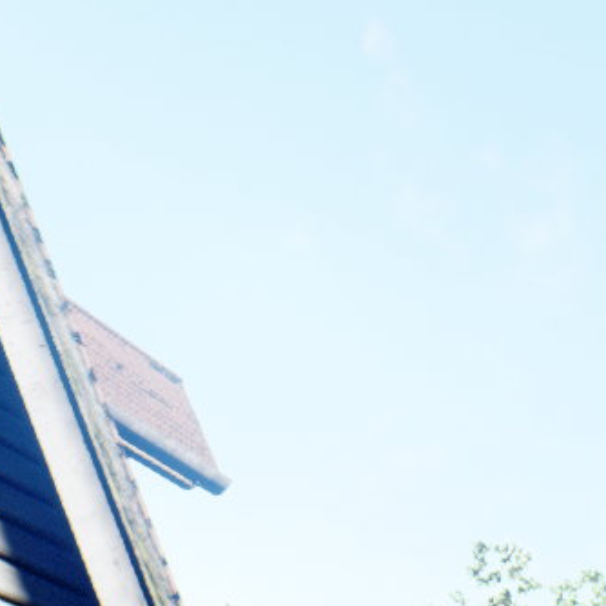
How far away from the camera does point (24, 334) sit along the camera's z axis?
9.26ft

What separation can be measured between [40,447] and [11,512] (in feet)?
1.53

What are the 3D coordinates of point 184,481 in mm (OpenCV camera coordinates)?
(-1048, 1575, 4983)

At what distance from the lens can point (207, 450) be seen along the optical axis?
17.6 ft

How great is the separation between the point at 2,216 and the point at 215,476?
9.28 ft

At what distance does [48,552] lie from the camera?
2.91 m

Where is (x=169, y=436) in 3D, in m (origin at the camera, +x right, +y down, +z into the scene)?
(-1.15, 1.16, 4.91)

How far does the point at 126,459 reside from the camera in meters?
2.86

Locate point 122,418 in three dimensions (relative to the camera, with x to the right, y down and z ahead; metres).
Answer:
(-1.42, 0.91, 4.47)

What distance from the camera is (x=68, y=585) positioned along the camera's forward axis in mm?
2915

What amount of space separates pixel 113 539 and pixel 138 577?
23 centimetres

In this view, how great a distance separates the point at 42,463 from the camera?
8.93 feet

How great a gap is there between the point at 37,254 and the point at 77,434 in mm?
926

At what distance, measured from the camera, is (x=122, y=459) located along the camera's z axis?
285 cm

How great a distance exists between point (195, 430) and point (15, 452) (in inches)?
107

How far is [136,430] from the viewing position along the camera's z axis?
14.8ft

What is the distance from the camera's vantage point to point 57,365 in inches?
113

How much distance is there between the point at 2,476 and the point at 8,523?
235 millimetres
